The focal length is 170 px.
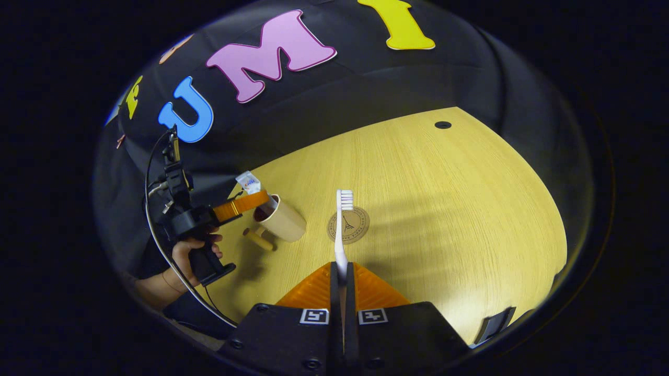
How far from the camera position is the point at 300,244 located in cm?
34.1

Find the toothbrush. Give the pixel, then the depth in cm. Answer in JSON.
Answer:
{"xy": [340, 249], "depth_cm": 14.1}

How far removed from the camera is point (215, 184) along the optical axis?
0.796 meters

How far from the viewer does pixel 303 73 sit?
0.375 meters

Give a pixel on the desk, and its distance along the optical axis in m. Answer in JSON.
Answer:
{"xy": [444, 209], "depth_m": 0.242}

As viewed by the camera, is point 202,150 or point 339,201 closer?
point 339,201

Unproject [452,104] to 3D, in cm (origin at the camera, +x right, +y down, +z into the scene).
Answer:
(42.8, -36.8, 41.7)

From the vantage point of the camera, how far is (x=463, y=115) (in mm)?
374

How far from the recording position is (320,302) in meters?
0.079

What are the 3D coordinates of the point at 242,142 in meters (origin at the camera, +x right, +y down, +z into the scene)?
(-0.390, -0.240, 0.596)

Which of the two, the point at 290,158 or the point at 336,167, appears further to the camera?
the point at 290,158

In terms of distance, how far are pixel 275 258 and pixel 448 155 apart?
1.567ft

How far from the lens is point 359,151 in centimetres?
47.9

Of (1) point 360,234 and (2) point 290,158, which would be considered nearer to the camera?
(1) point 360,234

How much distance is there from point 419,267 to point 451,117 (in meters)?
0.505

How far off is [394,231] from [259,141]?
2.025 feet

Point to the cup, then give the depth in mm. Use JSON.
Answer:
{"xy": [279, 222], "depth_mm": 303}

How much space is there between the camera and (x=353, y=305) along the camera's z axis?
0.242 ft

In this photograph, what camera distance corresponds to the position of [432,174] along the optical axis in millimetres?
302

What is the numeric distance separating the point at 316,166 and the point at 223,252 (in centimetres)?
47.7
